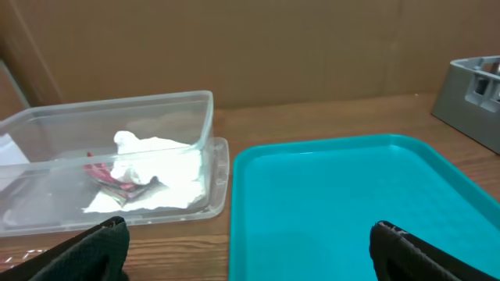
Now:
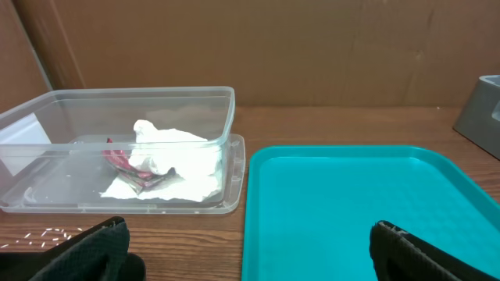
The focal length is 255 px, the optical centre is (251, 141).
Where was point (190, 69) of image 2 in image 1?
[169, 75]
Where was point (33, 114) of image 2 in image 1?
[7, 134]
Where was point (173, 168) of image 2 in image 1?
[155, 177]
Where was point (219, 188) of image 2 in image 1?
[204, 193]
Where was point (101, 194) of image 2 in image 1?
[84, 210]
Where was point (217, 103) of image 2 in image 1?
[198, 108]
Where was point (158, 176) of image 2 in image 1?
[142, 186]
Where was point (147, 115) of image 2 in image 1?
[127, 125]
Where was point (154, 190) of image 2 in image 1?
[138, 201]
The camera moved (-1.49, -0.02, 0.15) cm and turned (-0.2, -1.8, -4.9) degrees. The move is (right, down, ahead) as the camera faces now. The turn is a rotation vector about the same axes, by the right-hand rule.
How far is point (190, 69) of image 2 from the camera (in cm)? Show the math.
In image 1: (169, 75)
Lens distortion: small
Without the rotation = (169, 75) rotated by (0.2, 1.8, 4.9) degrees = (184, 68)
Shift in x = 184 − 190 = -6 px, too small to triangulate
Depth by eye ≈ 58.1 cm
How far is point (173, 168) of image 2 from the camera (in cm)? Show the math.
In image 1: (155, 177)
Lens distortion: small
Without the rotation = (155, 177) rotated by (0.2, 1.8, 4.9) degrees = (161, 168)
Shift in x = 161 − 173 = -12 px
Pixels from centre = 161 − 251 = -90 px
Depth = (focal length × move right − pixels from centre × move ahead) ÷ shift = (255 × (-1.49) − (-90) × 0.15) ÷ (-12) = (-379.95 − (-13.5)) ÷ (-12) = -366.45 ÷ (-12) = 30.5 cm
